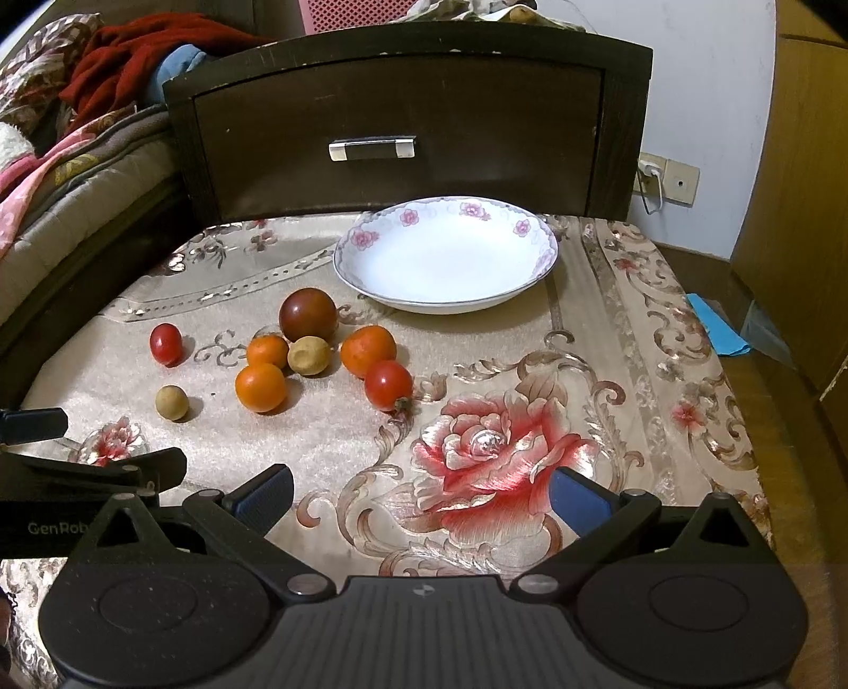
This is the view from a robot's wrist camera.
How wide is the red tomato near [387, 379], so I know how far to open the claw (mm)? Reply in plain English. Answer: Approximately 28 mm.
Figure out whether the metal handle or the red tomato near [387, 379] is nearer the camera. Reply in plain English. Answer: The red tomato, it seems.
